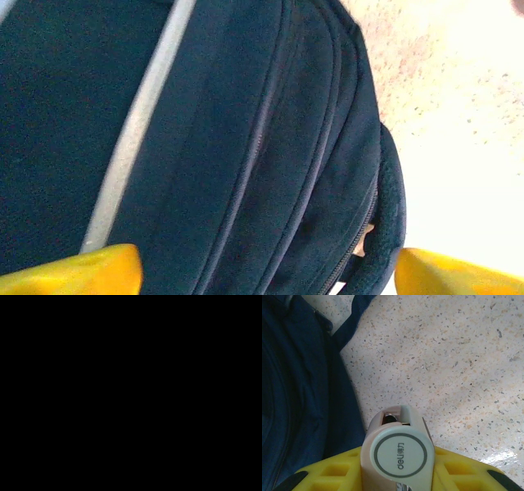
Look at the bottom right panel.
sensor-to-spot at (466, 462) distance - 6.9 cm
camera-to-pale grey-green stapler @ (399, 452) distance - 6.4 cm
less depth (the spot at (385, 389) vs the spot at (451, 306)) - the spot at (451, 306)
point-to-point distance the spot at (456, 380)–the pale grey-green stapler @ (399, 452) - 11.6 cm
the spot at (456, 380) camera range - 15.7 cm
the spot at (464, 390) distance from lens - 15.5 cm
